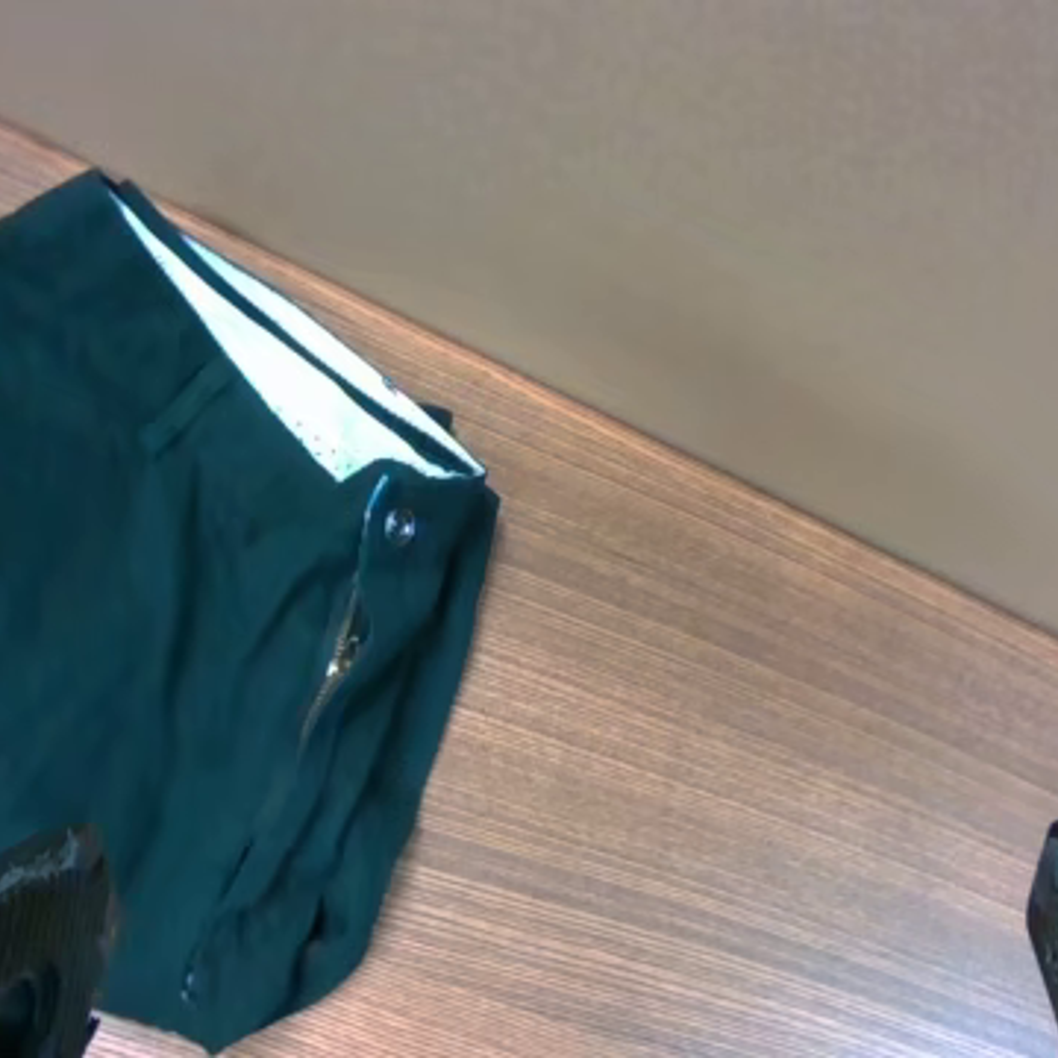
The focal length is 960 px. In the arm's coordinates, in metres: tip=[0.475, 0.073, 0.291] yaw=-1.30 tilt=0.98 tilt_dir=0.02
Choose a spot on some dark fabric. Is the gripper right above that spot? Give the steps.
Dark fabric: at (13, 568)
Spot straight below the gripper: (288, 975)
Offset right in the picture ≈ -0.117 m
Offset up in the picture ≈ 0.129 m
Picture right, in the arm's axes = (cos(yaw), sin(yaw)) = (cos(-1.30), sin(-1.30)) = (0.267, -0.964)
Picture up, in the arm's axes = (-sin(yaw), cos(yaw)) = (0.964, 0.267)
Move = offset right * picture right + offset up * picture up = -0.117 * (0.267, -0.964) + 0.129 * (0.964, 0.267) = (0.093, 0.147) m
Target = tip + move = (0.475, 0.073) + (0.093, 0.147) = (0.568, 0.220) m
Length of the move = sqrt(0.093^2 + 0.147^2) = 0.174 m
Lined up (within 0.02 m)? 0.174 >= 0.02, so no
